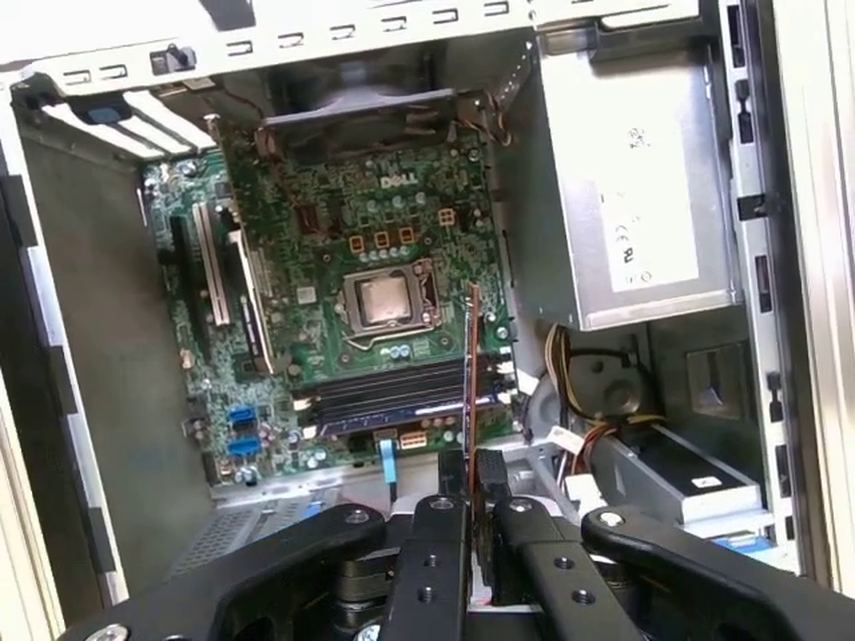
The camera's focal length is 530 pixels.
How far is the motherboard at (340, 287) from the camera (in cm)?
39.0
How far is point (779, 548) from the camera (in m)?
0.258
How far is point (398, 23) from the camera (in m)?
0.222
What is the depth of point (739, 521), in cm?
25.9
